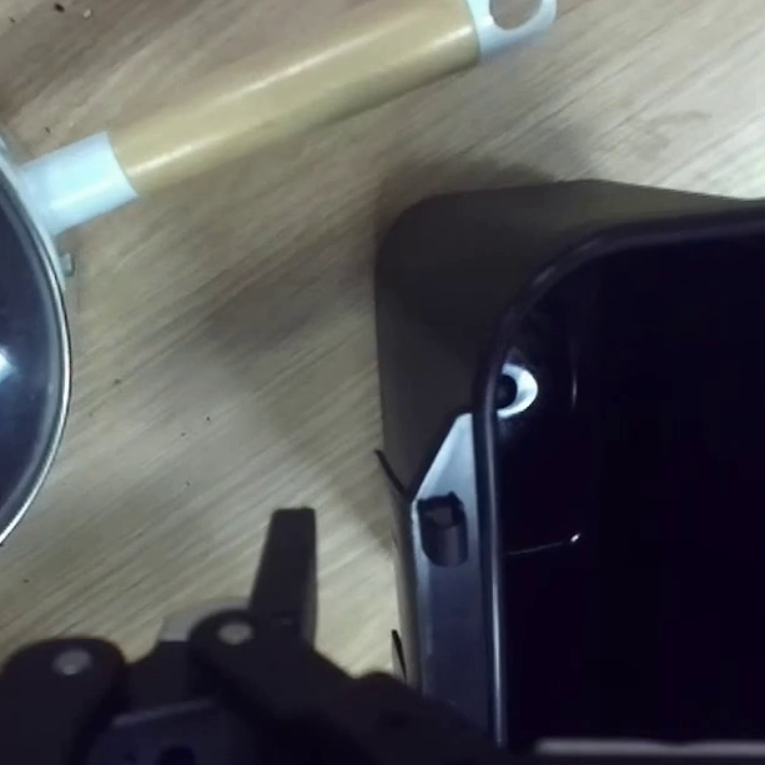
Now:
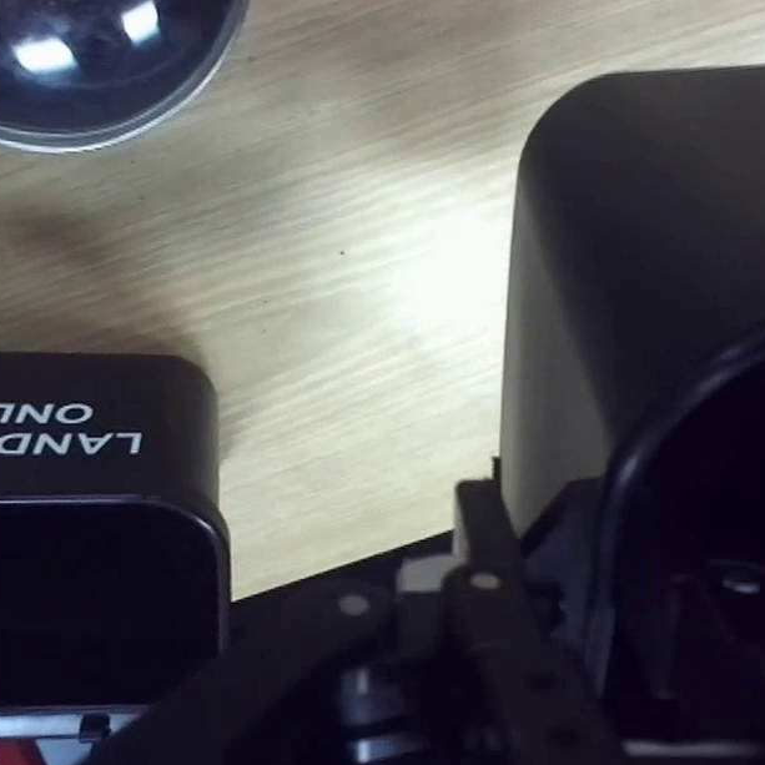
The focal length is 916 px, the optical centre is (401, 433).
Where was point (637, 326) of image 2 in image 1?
moved
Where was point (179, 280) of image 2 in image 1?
hidden
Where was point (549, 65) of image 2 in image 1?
hidden
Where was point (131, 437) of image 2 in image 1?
out of view
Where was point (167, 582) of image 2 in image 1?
out of view
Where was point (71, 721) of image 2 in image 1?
out of view
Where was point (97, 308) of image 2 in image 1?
hidden
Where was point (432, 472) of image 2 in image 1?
out of view
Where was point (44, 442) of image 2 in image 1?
out of view
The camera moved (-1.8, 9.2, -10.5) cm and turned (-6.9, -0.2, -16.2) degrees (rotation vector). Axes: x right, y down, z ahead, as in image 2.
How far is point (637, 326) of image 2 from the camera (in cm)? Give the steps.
In image 1: it moved, so can't triangulate
Estimated depth ≈ 14.4 cm
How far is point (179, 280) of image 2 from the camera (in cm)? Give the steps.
In image 1: hidden, so can't triangulate
Estimated depth ≈ 49.2 cm
